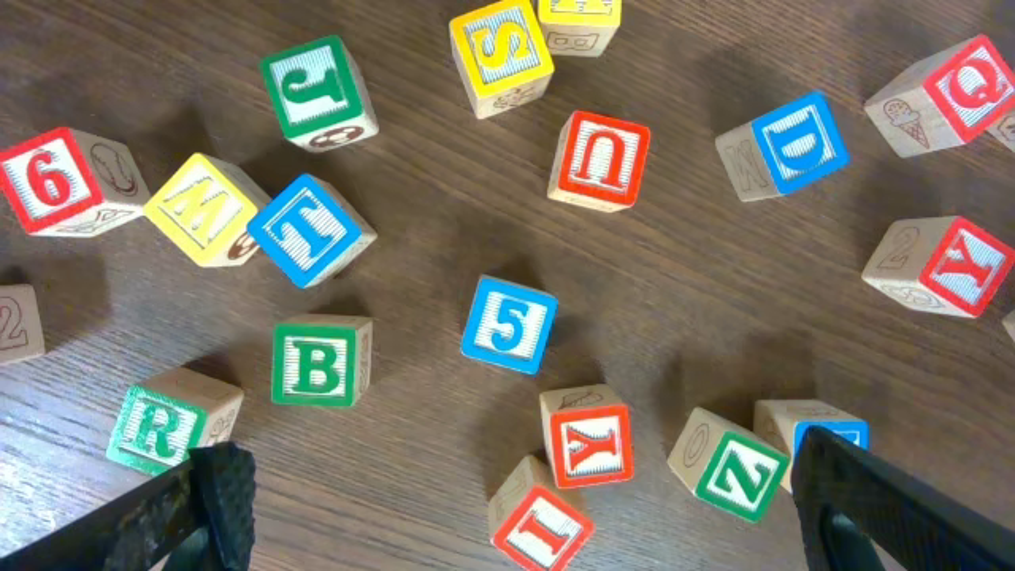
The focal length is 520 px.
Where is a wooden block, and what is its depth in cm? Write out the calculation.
Position in the image: (727, 467)
Endpoints: (709, 501), (744, 430)
Apparent span = sqrt((744 - 709)^2 + (501 - 430)^2) = 79 px
Real span ≈ 3.1 cm
Distance from the camera = focal length * real span / apparent span = 520 * 3.1 / 79 = 20.4 cm
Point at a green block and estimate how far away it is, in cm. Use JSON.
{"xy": [322, 341], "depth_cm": 18.8}
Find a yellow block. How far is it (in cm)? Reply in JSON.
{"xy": [202, 206], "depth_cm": 18.4}
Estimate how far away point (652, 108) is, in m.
0.220
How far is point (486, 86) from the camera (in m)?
0.185
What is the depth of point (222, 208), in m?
0.184
